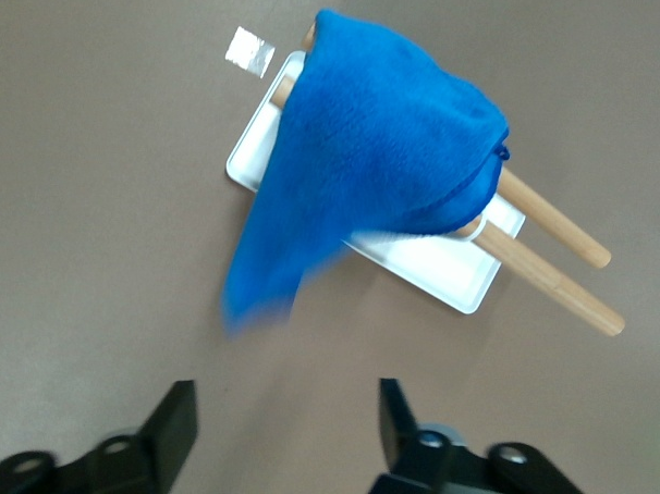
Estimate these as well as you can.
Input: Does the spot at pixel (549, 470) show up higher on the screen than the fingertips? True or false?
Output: false
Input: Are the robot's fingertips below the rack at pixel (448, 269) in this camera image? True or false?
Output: true
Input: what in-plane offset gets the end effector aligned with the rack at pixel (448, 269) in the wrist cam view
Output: right: 0.121 m, up: 0.019 m
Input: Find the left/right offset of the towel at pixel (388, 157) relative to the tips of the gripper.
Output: right: 0.042 m
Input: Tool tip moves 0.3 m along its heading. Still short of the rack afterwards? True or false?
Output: false
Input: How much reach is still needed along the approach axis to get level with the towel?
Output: 0.027 m
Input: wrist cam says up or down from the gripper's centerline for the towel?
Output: up
